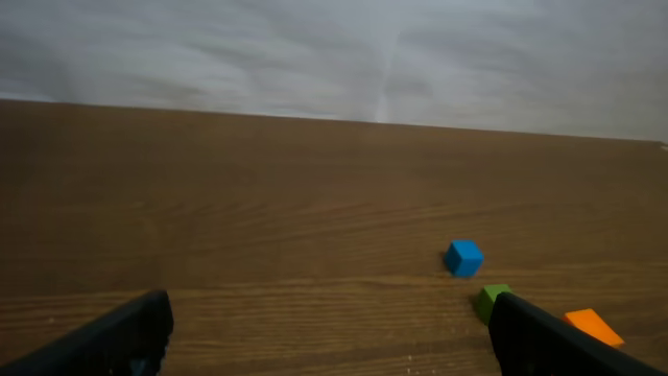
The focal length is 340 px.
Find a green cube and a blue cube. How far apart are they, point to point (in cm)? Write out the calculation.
Green cube: pixel (485, 294), depth ≈ 31.2 cm
Blue cube: pixel (464, 257), depth ≈ 34.4 cm
Difference in the image plane ≈ 2.8 cm
Depth difference = 34.4 - 31.2 = 3.2 cm
Total distance = √(difference in the image plane² + depth difference²) = √(2.8² + 3.2²) = 4.3 cm
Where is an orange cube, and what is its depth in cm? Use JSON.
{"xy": [582, 319], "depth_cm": 30.5}
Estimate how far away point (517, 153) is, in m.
0.661
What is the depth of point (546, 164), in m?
0.634
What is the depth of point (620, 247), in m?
0.450
